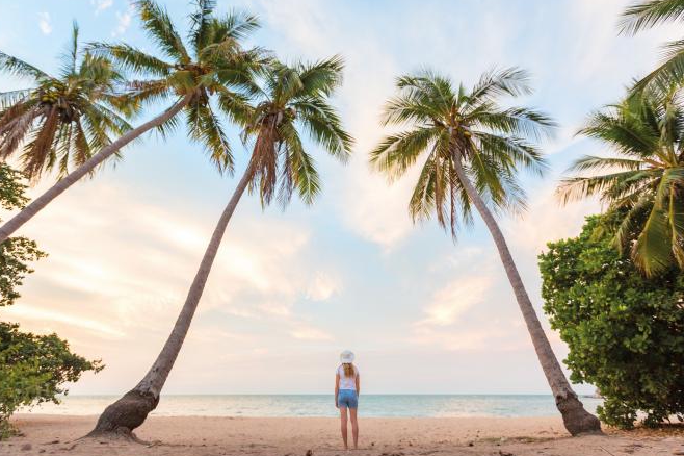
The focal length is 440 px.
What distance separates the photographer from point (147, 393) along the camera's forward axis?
28.9 feet

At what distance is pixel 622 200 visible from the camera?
11645mm

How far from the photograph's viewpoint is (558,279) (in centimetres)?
1171

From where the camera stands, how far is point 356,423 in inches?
310

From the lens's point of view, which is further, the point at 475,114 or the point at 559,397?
the point at 475,114

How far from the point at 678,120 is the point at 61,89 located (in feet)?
56.9

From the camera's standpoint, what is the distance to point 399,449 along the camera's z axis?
23.1 feet

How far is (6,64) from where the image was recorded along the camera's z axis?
12475mm

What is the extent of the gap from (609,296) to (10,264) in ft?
56.3

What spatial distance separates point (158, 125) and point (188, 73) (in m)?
1.95

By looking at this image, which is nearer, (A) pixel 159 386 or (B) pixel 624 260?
(A) pixel 159 386

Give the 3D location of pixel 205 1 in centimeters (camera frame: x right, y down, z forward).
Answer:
(-412, -682, 1307)

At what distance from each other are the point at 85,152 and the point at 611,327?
51.5 feet

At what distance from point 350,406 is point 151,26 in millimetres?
11780

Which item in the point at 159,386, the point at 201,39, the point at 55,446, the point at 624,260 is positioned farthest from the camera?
the point at 201,39

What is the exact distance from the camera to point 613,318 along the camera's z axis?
999cm

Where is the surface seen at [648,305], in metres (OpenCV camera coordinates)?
(6.89, 1.74, 9.91)

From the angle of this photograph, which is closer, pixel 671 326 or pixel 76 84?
pixel 671 326

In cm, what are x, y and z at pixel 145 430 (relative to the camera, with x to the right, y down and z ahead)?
(-587, 601, 1292)

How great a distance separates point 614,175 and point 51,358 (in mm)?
17739

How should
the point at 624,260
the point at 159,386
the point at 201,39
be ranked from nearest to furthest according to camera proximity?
the point at 159,386
the point at 624,260
the point at 201,39

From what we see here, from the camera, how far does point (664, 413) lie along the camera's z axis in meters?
10.9

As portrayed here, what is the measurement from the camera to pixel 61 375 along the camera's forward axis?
14.2 m
